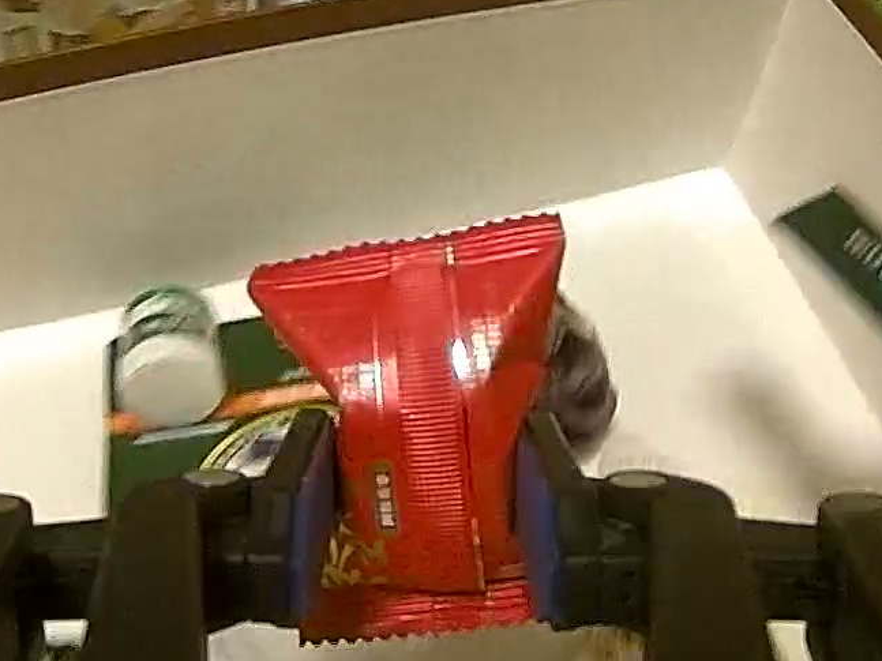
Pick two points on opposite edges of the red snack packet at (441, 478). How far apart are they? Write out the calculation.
Physical span ≈ 5.9 cm
Edge pixels: (403, 243), (466, 627)
Apparent span = √((466 - 403)² + (627 - 243)²) = 389 px
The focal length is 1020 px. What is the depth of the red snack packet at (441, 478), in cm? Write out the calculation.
Distance from the camera = focal length × physical span / apparent span = 1020 × 5.9 / 389 = 15.5 cm
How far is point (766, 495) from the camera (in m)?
0.313
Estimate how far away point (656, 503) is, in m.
0.098
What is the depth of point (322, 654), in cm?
25.5
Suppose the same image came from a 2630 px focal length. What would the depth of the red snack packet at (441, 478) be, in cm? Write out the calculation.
Distance from the camera = focal length × physical span / apparent span = 2630 × 5.9 / 389 = 39.9 cm
